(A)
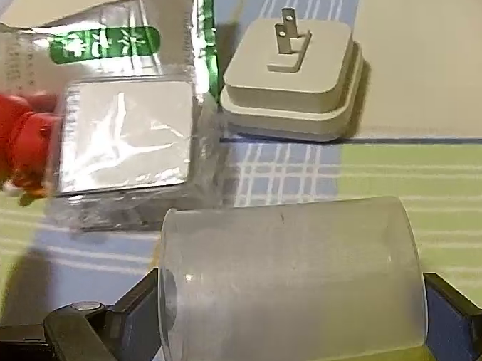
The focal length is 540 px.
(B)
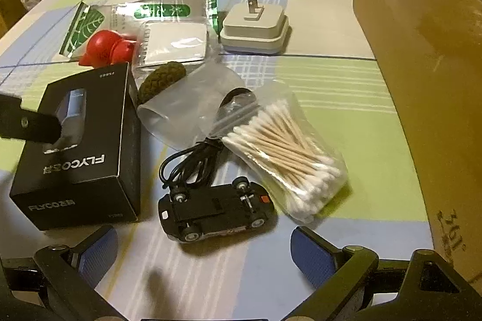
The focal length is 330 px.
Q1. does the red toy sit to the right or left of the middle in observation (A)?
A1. Left.

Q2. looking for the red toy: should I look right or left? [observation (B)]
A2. Left.

